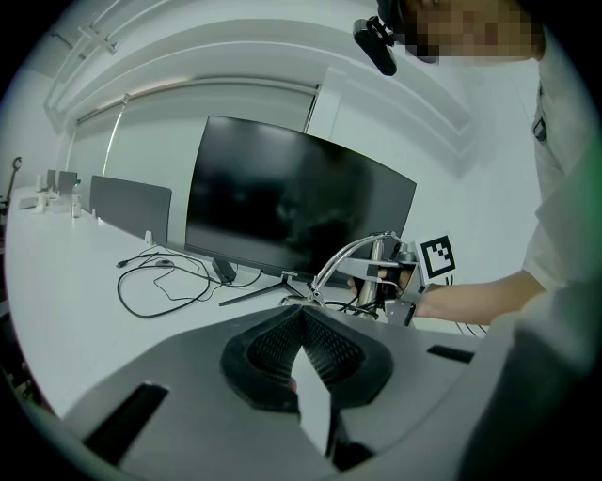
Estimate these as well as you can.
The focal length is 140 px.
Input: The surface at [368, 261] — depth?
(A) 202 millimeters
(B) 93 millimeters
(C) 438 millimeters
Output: (A)
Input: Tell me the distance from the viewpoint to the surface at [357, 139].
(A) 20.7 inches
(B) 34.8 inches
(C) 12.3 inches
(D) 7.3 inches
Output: (A)
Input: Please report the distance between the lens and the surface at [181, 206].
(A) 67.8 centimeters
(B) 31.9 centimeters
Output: (A)
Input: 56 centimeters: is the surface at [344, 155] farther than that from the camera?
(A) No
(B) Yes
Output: (A)
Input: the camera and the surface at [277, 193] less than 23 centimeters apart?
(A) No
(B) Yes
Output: (A)
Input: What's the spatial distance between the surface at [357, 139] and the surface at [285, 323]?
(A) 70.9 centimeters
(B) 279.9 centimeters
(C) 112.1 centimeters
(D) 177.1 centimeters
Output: (A)
